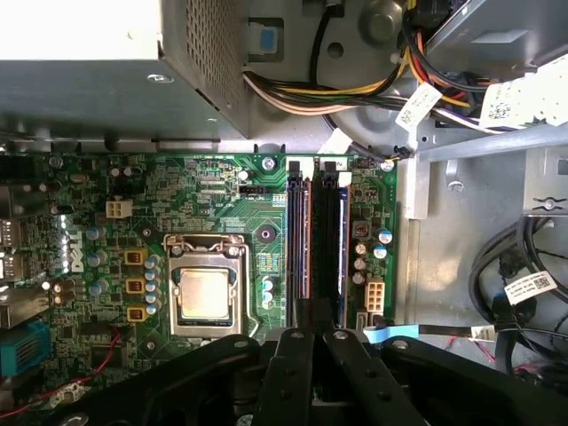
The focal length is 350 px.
Operator: Estimate the camera's range to the point at [452, 74]. In mm, please. Digits only.
Robot: 199
Operator: Please tell me the depth of the point at [282, 295] as seen from the camera. In mm, please. Digits only.
Robot: 223
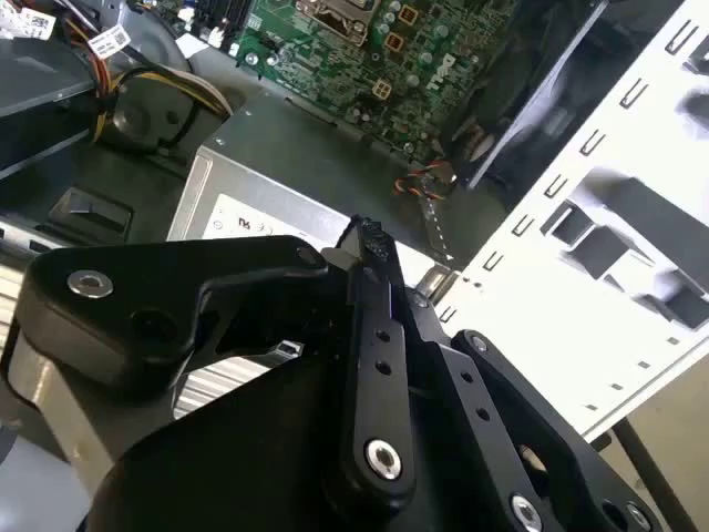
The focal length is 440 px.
Operator: Estimate the camera's range to the point at [481, 289]. In mm, please. Digits only.
Robot: 222
Operator: Please tell me the depth of the point at [270, 402] as seen from the camera. In mm, please. Digits only.
Robot: 73
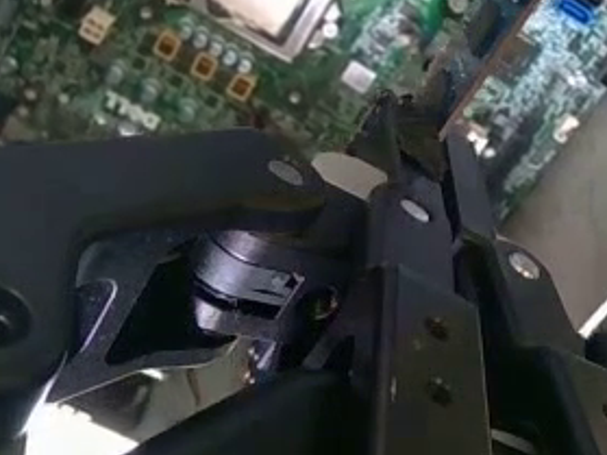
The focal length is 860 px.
Operator: Estimate the camera's range to the point at [201, 210]. In mm, please. Digits only.
Robot: 100
Operator: Please tell me the depth of the point at [201, 16] as seen from the camera. In mm, please. Digits only.
Robot: 383
